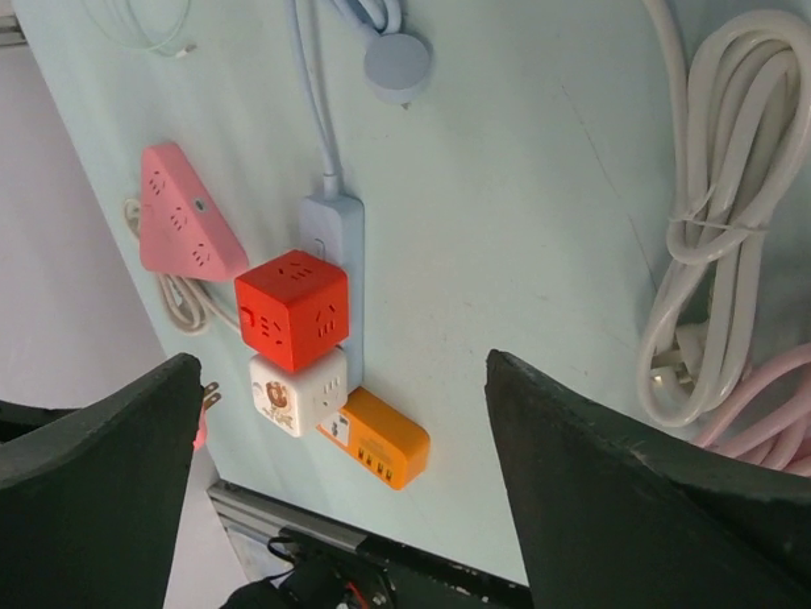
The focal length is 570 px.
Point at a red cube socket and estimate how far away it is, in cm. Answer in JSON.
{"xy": [292, 291], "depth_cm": 38.7}
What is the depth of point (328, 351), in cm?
44.3
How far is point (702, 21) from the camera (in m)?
0.230
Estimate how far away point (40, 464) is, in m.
0.074
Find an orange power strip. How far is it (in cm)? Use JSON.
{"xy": [370, 430], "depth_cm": 46.2}
